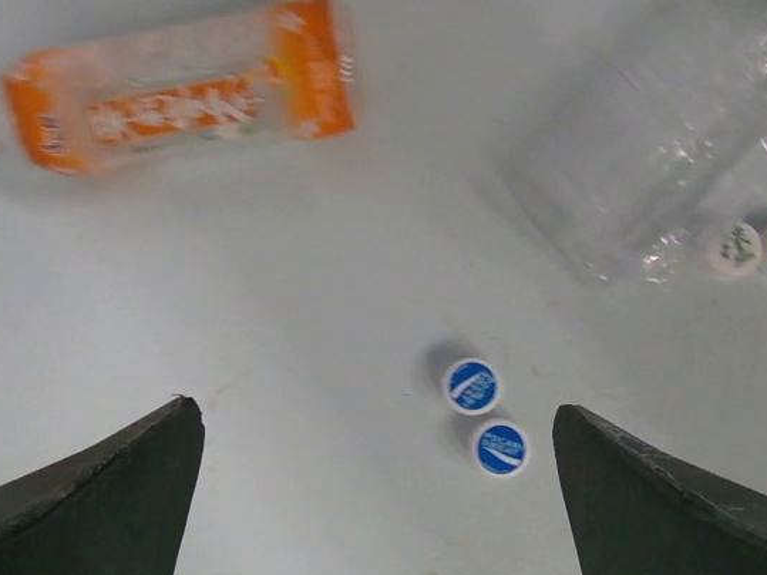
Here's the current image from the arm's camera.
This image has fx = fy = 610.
Prompt: Rotate the picture so its right edge becomes the top. Is the orange bottle seen at <199, 84> now above or below the blue-topped cap seen at <473, 380>?
A. above
B. below
Response: B

Prompt: Suppose an object were set at the exact midpoint of the blue-topped cap seen at <473, 380> and the orange bottle seen at <199, 84>. Would it show up right of the blue-topped cap seen at <473, 380> in the image?
A. yes
B. no
Response: B

